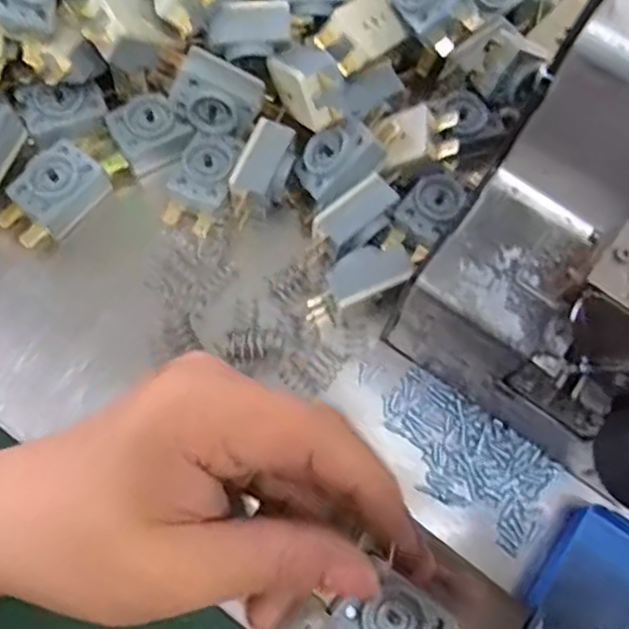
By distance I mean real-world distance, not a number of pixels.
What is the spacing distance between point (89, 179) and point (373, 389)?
0.514ft

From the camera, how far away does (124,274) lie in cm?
29.4

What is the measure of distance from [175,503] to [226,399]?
0.106 ft

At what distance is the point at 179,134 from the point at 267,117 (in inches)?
1.64

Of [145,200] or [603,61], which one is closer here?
[603,61]

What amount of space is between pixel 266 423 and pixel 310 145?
0.157 m

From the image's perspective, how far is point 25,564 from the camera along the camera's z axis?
0.629ft

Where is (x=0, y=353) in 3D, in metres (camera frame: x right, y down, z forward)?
(-0.136, 0.017, 0.285)

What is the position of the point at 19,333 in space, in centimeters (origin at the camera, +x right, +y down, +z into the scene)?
(-12.9, 0.8, 28.7)

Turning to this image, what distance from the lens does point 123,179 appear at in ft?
1.048

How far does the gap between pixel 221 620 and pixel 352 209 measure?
0.182 metres

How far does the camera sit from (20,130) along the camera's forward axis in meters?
0.291

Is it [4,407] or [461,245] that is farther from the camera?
[4,407]

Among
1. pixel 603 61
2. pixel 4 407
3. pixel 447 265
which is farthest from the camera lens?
pixel 4 407

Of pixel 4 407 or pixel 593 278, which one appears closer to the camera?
pixel 593 278

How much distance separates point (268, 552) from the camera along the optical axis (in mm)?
185

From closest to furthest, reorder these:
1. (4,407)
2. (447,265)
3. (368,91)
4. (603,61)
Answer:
1. (603,61)
2. (447,265)
3. (4,407)
4. (368,91)

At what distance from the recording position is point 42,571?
19.1 centimetres

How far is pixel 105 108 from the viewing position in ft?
1.012

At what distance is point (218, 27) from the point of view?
28.5 centimetres

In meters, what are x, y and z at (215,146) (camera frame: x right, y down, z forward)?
(-0.045, -0.076, 0.298)

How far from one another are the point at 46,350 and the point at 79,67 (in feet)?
0.403

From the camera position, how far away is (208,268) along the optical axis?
29.5 cm
